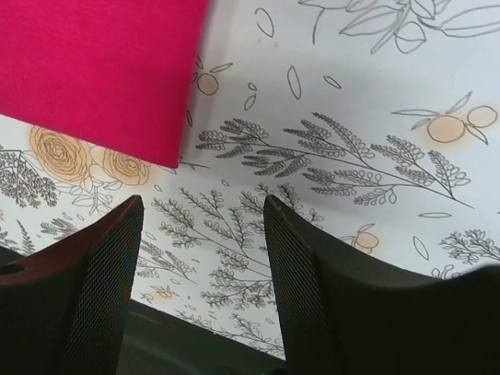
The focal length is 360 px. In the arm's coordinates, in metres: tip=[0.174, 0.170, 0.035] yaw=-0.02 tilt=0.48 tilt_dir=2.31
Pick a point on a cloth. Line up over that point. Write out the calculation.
Cloth: pixel (67, 33)
Where the gripper would land: (220, 174)
Error right in the picture ≈ -0.062 m
Error up in the picture ≈ 0.062 m
Picture right, in the arm's axes = (cos(yaw), sin(yaw)) = (cos(-0.02), sin(-0.02)) = (1.000, -0.020)
Picture up, in the arm's axes = (-sin(yaw), cos(yaw)) = (0.020, 1.000)
Move = error right · picture right + error up · picture up = -0.062 · (1.000, -0.020) + 0.062 · (0.020, 1.000) = (-0.061, 0.063) m
New position = tip + move = (0.174, 0.170) + (-0.061, 0.063) = (0.113, 0.233) m
Distance to move = √((-0.061)² + 0.063²) = 0.088 m
Already lined up (within 0.02 m)? 0.088 ≥ 0.02, so no
